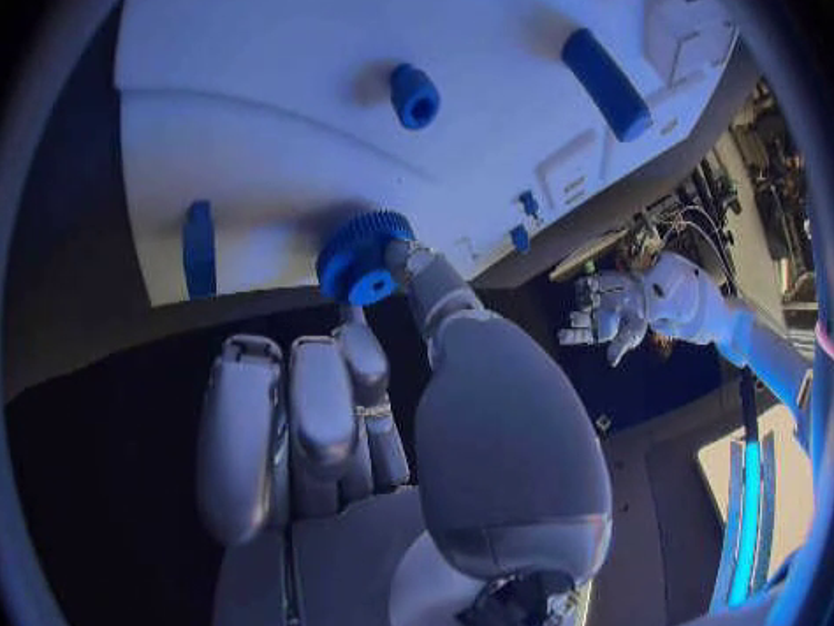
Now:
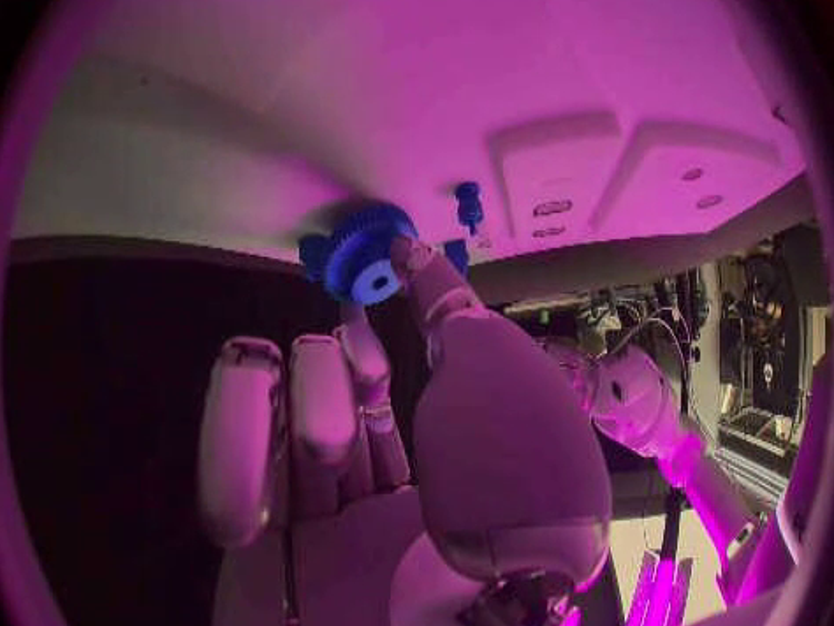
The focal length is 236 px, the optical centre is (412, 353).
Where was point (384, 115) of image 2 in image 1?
[493, 177]
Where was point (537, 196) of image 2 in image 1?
[565, 182]
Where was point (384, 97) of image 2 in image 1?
[495, 170]
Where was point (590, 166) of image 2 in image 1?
[588, 155]
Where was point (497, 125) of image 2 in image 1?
[540, 161]
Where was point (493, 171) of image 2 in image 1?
[539, 181]
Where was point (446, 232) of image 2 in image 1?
[512, 225]
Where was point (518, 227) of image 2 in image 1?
[555, 204]
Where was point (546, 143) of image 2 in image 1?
[564, 159]
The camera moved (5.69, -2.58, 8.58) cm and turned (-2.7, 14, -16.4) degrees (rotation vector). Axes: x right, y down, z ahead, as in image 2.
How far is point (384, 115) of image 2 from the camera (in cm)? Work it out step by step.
Same point in image 1: (493, 177)
Lens distortion: too large to triangulate
Depth: about 6.3 cm
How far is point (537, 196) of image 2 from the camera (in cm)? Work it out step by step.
Same point in image 1: (565, 182)
Lens distortion: too large to triangulate
Depth: about 10.4 cm
